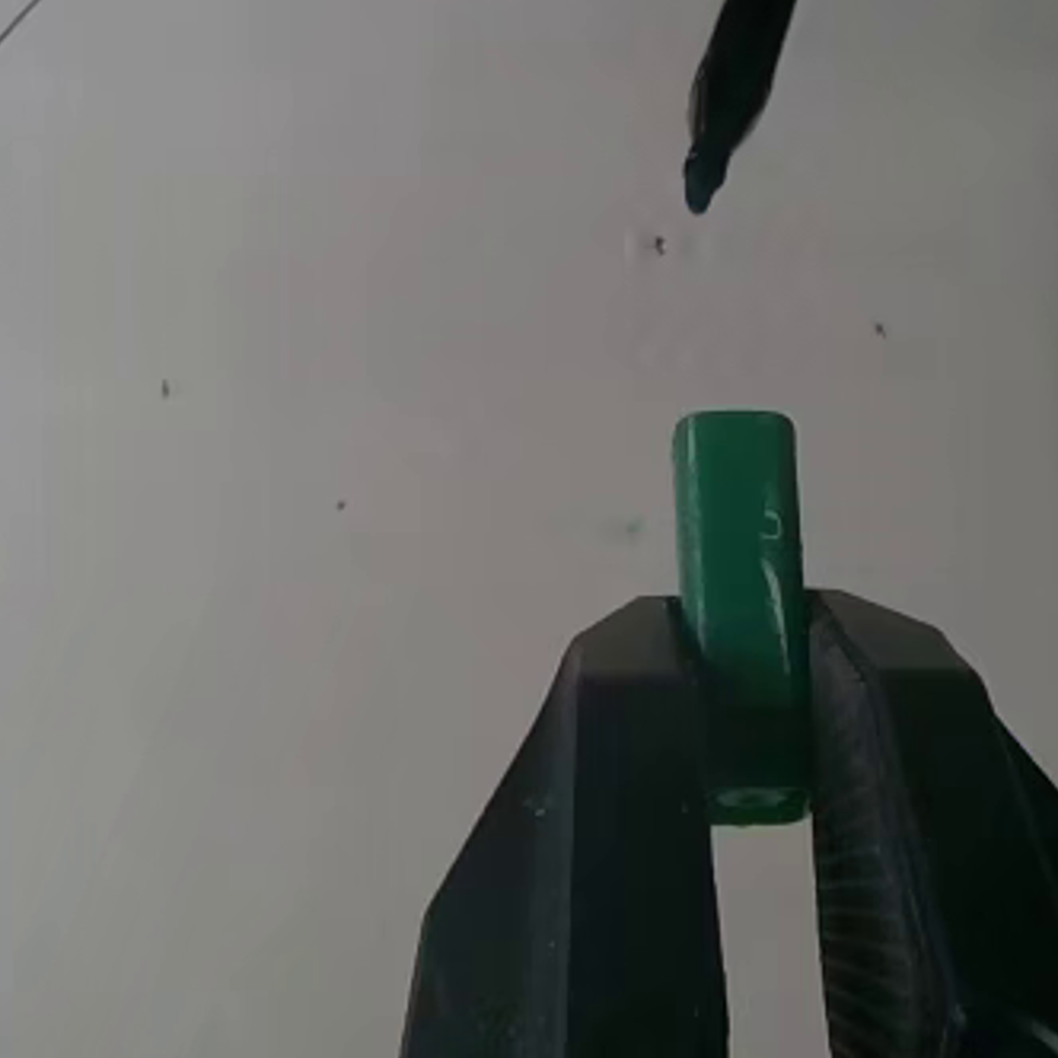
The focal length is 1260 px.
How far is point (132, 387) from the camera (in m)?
0.221
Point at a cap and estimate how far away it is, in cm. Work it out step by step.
Location: (737, 584)
Edge pixels: (729, 413), (760, 823)
Apparent size = sqrt((760 - 729)^2 + (823 - 413)^2) = 411 px
Real size: about 3.3 cm
Depth = focal length * real size / apparent size = 1260 * 3.3 / 411 = 10.1 cm
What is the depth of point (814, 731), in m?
0.090
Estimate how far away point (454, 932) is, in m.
0.067
